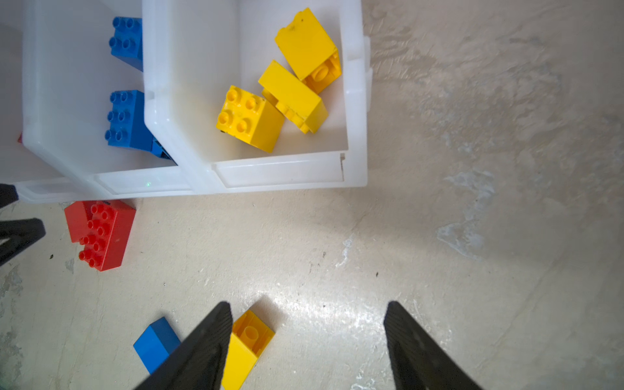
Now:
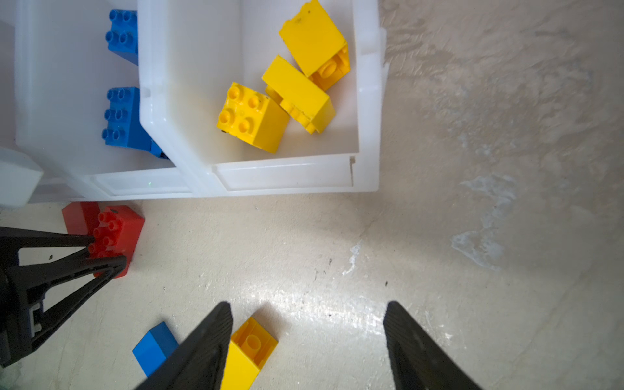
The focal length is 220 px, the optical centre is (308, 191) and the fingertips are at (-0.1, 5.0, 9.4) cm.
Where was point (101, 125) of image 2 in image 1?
[104, 126]
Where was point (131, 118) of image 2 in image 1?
[133, 120]
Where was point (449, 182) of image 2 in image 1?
[434, 178]
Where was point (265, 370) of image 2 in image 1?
[262, 360]
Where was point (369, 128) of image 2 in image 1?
[356, 127]
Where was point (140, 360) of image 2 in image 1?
[141, 355]
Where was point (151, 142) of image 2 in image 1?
[153, 143]
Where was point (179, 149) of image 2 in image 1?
[181, 148]
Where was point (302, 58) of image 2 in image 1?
[296, 63]
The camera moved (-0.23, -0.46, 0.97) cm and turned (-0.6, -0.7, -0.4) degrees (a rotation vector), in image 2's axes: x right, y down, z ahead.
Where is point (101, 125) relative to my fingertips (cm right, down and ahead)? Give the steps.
Same point in image 1: (104, 126)
Lens distortion: small
With the camera's turn undone = (104, 126) rotated by (0.6, 0.7, 0.4) degrees = (109, 123)
Parallax in x = 109 - 101 = 8 px, too small to triangulate
Estimated depth: about 19.2 cm
Right of the camera: about -18.1 cm
Down from the camera: about -5.5 cm
From the fingertips = (right, down, depth) - fingertips = (-18.1, -5.5, 19.2) - (-0.1, 5.0, 9.4) = (-18.0, -10.5, 9.8) cm
If I closed now, would that point be between the fingertips? no
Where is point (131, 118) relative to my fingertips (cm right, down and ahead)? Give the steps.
Same point in image 1: (133, 120)
Lens distortion: small
With the camera's turn undone = (133, 120) rotated by (0.6, 0.7, 0.4) degrees = (137, 117)
Parallax in x = 137 - 131 = 6 px, too small to triangulate
Estimated depth: about 18.3 cm
Right of the camera: about -14.8 cm
Down from the camera: about -5.7 cm
From the fingertips = (right, down, depth) - fingertips = (-14.8, -5.7, 18.3) - (-0.1, 5.0, 9.4) = (-14.7, -10.7, 8.9) cm
If I closed now, would that point be between the fingertips? no
